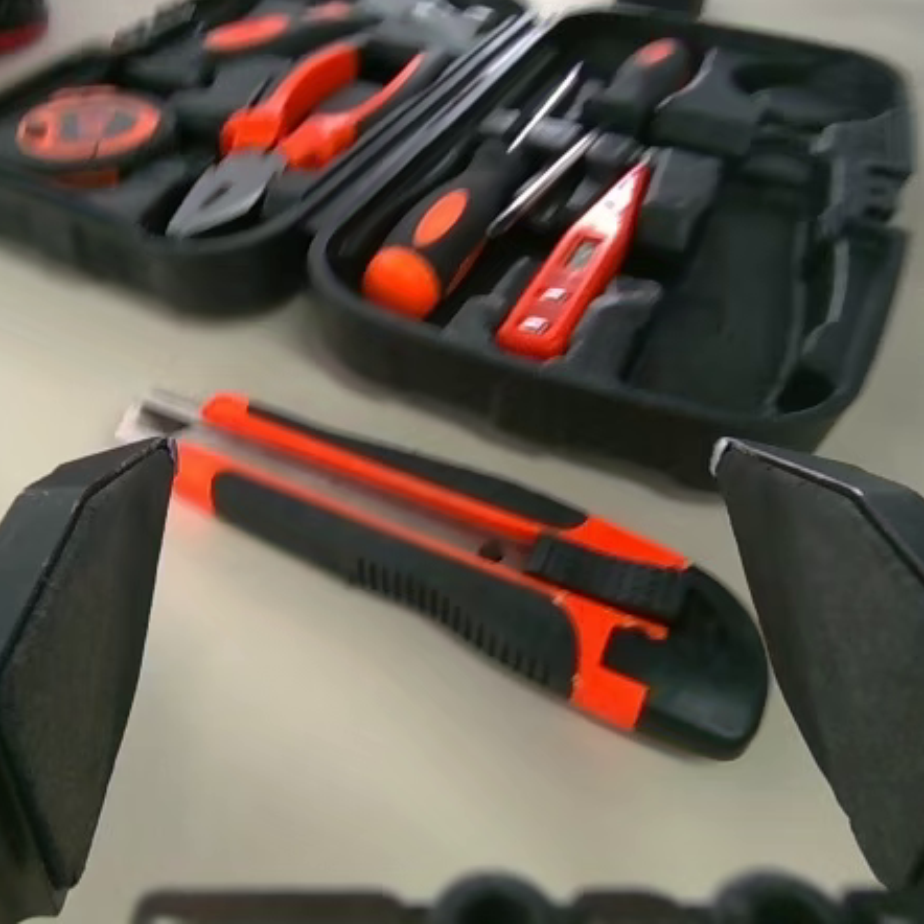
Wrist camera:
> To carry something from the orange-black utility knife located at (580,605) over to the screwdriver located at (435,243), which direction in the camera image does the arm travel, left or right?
Left
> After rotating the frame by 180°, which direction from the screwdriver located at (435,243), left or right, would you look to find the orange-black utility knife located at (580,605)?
Left
